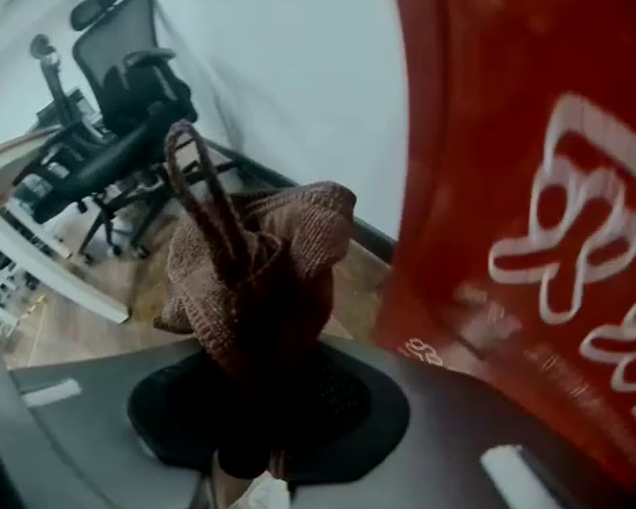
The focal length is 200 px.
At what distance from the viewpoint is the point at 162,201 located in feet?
2.224

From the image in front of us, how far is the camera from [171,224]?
73.8 centimetres

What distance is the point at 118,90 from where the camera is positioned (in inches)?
17.11

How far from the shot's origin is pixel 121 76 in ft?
1.331

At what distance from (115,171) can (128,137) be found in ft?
0.337

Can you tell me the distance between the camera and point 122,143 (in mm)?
341

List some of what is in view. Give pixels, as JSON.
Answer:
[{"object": "red fire extinguisher box", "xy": [548, 139]}]

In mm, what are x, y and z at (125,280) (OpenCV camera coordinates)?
(-765, 121, 605)

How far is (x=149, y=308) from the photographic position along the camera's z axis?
0.525 meters

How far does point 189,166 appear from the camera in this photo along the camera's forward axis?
0.818m

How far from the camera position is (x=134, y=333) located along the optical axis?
18.91 inches

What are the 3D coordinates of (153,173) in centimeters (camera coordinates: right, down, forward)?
(-59.5, -29.9, 56.7)

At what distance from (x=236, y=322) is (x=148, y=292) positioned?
74.5cm
